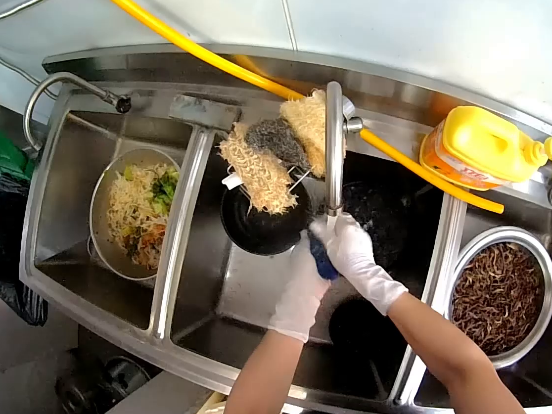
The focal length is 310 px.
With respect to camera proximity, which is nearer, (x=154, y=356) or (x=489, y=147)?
(x=489, y=147)

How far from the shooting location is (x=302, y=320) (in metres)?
0.414

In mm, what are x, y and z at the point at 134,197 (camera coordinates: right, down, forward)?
(-439, -32, 873)

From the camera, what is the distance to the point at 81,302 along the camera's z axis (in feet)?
1.994

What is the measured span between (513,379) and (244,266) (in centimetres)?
89.8

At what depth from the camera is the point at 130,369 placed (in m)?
1.194

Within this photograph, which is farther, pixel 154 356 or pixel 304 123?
pixel 154 356

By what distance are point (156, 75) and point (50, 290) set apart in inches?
24.14

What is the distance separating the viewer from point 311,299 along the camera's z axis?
0.435 metres

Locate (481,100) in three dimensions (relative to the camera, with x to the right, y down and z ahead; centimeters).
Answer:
(32.1, -17.3, 38.0)

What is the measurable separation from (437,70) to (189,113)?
1.473 ft

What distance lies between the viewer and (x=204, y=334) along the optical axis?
875 mm

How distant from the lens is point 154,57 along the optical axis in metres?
0.605

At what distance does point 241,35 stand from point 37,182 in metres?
0.682

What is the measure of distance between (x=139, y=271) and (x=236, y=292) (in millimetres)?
319

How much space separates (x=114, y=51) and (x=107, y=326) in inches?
24.84

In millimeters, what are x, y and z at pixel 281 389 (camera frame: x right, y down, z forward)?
(3, 254, 370)

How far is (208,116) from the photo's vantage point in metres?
0.552

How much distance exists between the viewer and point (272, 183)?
410mm

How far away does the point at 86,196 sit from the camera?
80.3cm
